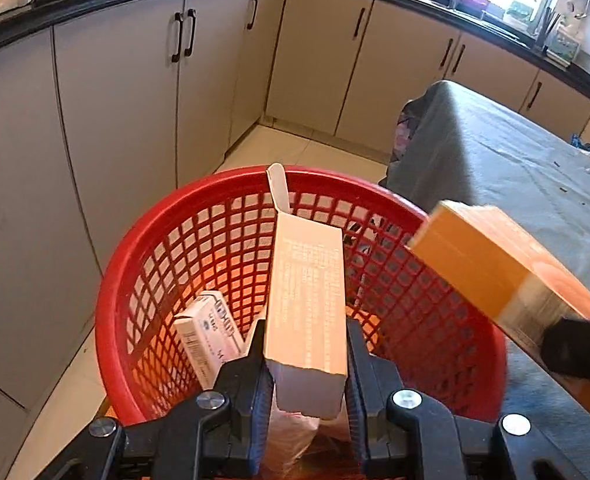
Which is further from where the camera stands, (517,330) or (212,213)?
(212,213)

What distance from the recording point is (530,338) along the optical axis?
0.10m

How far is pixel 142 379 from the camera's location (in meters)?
0.15

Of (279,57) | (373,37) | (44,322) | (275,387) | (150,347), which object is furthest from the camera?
(279,57)

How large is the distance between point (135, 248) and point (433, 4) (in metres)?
1.53

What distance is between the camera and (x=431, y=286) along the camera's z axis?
221 mm

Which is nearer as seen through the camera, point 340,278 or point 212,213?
point 340,278

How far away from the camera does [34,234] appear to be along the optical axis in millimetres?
523

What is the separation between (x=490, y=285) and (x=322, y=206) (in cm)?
14.6

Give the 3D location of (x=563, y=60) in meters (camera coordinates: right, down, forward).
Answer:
(1.367, -0.925, 1.285)

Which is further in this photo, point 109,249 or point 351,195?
point 109,249

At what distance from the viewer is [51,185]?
20.96 inches

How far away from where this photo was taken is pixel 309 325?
10.0 centimetres

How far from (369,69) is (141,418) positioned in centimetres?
151.4

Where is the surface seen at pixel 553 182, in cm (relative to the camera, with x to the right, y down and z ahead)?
(31.2, -6.9, 34.9)

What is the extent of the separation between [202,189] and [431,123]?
410 millimetres

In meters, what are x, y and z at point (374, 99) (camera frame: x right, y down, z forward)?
(0.338, -0.606, 1.443)

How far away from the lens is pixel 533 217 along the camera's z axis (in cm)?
27.5

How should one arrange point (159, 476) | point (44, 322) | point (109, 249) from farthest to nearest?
1. point (109, 249)
2. point (44, 322)
3. point (159, 476)

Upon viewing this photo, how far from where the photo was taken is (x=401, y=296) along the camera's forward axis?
241 millimetres

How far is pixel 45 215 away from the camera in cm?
53.9

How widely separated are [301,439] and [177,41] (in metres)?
0.86

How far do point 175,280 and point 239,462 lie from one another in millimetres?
163
